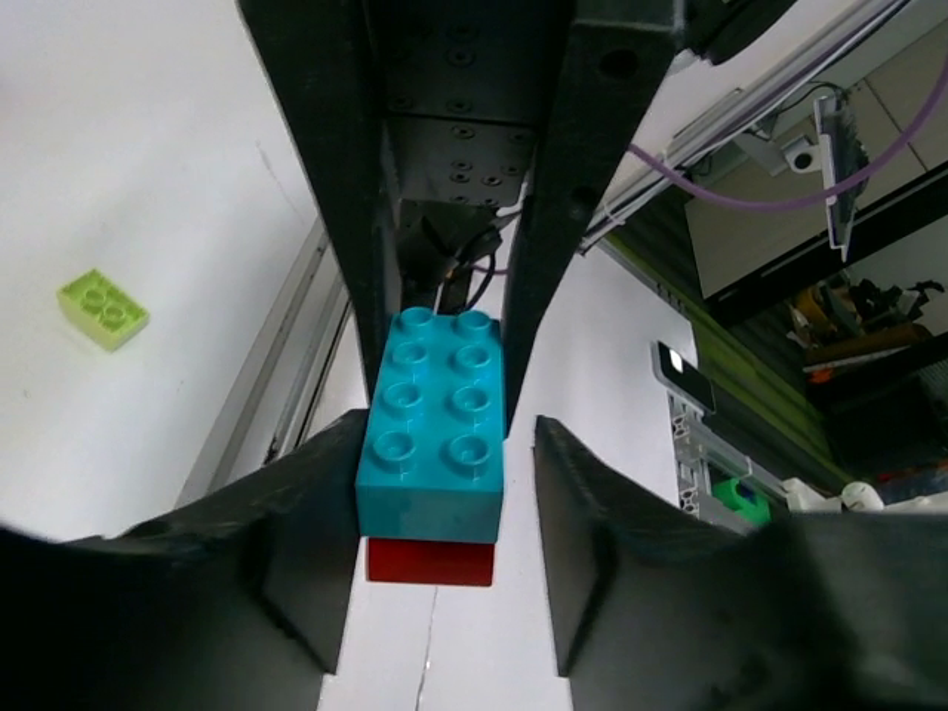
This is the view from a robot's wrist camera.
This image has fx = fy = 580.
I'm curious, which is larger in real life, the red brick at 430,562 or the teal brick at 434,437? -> the teal brick
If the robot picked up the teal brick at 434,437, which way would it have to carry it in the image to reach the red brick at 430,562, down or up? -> down
